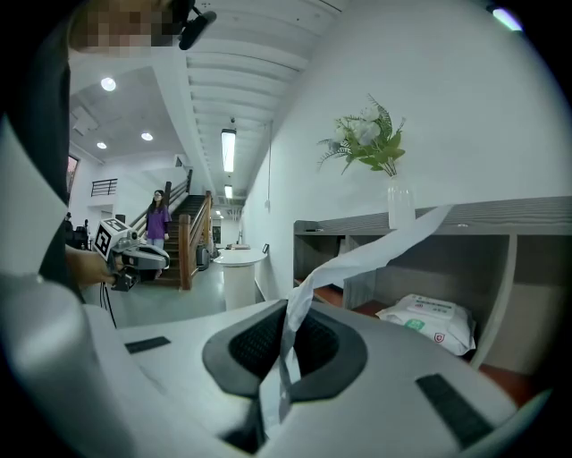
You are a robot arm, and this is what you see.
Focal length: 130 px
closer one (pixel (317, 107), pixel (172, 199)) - Pixel (317, 107)
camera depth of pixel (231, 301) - 1.08 metres
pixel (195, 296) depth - 1.76 metres
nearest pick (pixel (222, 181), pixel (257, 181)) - Pixel (257, 181)
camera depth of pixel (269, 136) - 1.69 metres
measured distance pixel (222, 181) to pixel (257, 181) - 1.91 metres
